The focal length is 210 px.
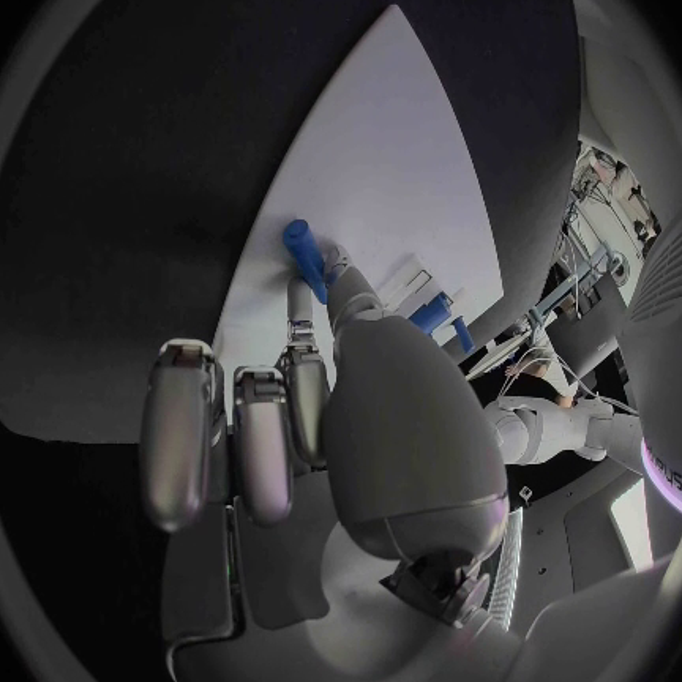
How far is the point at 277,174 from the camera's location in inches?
3.24

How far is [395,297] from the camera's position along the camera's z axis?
0.18 m

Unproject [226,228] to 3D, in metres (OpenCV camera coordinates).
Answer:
(-0.059, -0.047, 0.095)

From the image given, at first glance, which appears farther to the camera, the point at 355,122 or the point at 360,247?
the point at 360,247

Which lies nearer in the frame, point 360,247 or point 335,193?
point 335,193

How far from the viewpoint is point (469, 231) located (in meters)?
0.16

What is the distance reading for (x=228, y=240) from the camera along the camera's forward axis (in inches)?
3.96

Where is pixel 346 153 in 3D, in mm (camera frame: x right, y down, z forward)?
(3, -70, 85)

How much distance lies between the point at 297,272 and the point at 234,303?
0.04 meters

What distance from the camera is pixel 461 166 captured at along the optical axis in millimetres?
108

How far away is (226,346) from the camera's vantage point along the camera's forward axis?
156mm

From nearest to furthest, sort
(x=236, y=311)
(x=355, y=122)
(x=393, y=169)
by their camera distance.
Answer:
(x=355, y=122)
(x=393, y=169)
(x=236, y=311)

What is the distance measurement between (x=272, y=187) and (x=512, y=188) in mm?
198

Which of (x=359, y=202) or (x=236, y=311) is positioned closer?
(x=359, y=202)

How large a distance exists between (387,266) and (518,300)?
1.514 feet

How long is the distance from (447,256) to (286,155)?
0.512ft

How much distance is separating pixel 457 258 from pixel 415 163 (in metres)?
0.11

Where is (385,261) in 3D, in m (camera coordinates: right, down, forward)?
(0.034, -0.048, 0.154)

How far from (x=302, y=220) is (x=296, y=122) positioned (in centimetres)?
3.9

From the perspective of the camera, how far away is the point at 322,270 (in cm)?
12.1

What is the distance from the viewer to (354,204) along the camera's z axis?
0.355ft

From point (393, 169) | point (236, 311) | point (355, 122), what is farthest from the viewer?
point (236, 311)

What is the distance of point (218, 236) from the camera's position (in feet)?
0.31
